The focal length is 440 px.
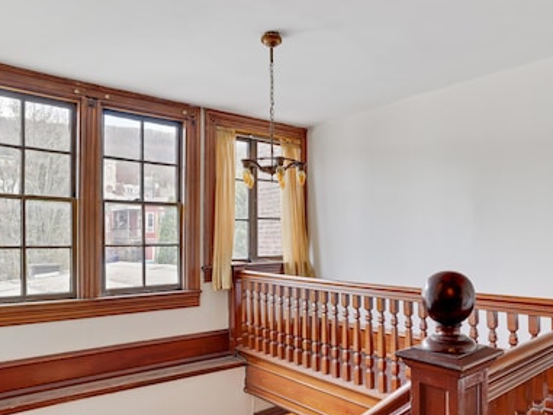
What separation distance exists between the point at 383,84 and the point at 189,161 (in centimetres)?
211

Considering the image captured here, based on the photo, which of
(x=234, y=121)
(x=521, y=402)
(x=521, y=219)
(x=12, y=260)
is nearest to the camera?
(x=521, y=402)

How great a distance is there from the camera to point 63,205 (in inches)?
168

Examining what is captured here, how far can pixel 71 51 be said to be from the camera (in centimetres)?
371

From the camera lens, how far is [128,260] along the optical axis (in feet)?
14.9

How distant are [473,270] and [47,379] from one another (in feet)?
12.4

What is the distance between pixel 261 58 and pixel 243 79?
481 mm

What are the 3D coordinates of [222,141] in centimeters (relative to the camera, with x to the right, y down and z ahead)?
(-54, -69, 500)

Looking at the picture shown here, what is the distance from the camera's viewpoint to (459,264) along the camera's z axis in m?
3.82

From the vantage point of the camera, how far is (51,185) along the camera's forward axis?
167 inches

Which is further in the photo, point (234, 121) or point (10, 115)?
point (234, 121)

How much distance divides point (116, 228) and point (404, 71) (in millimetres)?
3004

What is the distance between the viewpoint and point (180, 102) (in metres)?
4.81

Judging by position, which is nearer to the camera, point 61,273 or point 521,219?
point 521,219

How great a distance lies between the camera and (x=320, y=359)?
3.47m

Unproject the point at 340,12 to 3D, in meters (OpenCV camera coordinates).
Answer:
(0.42, -1.22, 2.86)

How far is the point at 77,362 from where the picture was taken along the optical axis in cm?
413

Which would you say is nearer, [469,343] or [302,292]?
[469,343]

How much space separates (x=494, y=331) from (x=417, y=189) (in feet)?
6.92

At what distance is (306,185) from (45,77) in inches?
111

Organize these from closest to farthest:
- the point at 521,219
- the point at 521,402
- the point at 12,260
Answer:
1. the point at 521,402
2. the point at 521,219
3. the point at 12,260

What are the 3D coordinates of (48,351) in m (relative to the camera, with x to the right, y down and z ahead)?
(-1.89, 1.24, 4.03)

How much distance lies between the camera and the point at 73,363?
4107mm
